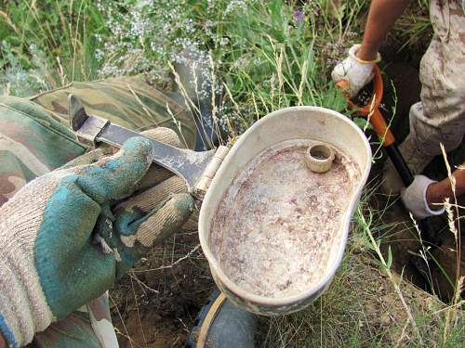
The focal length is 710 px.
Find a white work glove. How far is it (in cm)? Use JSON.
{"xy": [353, 72], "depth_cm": 149.3}
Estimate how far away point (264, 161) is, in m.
1.138
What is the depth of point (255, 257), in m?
1.074
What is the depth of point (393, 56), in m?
1.700
